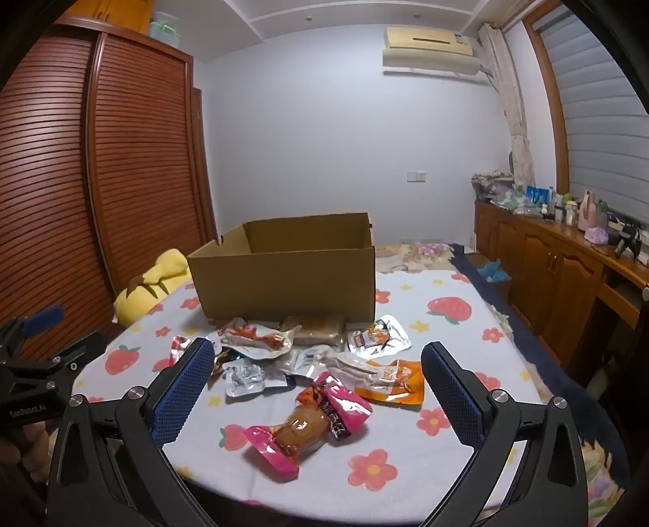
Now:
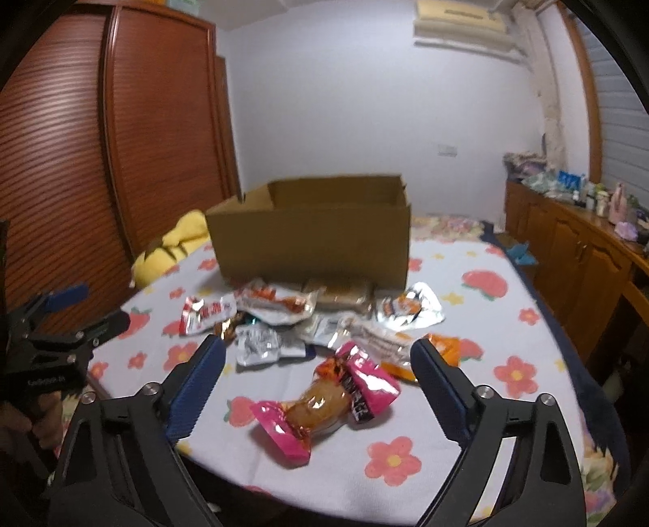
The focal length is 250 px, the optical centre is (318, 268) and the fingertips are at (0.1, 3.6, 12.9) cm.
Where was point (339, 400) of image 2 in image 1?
[319, 422]
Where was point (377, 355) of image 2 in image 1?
[350, 382]
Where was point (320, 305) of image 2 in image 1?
[297, 341]
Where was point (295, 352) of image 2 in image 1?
[278, 383]
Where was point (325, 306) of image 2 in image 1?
[301, 341]
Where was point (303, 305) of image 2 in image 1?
[282, 341]
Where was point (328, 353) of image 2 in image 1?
[307, 382]
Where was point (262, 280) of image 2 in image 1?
[243, 319]
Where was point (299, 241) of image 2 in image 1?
[276, 283]
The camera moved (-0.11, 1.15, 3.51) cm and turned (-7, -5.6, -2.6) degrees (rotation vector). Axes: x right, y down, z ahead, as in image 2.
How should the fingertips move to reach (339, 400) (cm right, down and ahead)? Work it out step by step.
Match in image 1: (319, 422)
Lens distortion: too large to triangulate
Depth ~ 17.4 cm
Right of the camera ~ 1.7 cm
Down from the camera ~ 10.2 cm
From the fingertips = (right, down, depth) - fingertips = (1.7, 10.2, 17.4) - (0.1, 3.6, 12.9) = (1.6, 6.6, 4.5) cm
Between the fingers? no
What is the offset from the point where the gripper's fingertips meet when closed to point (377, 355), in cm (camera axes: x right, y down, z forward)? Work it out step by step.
Match in image 1: (350, 382)
Lens distortion: small
Corrected for the turn = (350, 382) rotated by (7, 5.6, 2.6) degrees = (369, 350)
Shift in x = 369 - 377 = -8 px, too small to triangulate
Depth ~ 23.4 cm
Right of the camera ~ 5.9 cm
Down from the camera ~ 8.7 cm
From the fingertips = (right, down, depth) - fingertips = (5.9, 8.7, 23.4) - (0.1, 3.6, 12.9) = (5.8, 5.1, 10.5) cm
Between the fingers? no
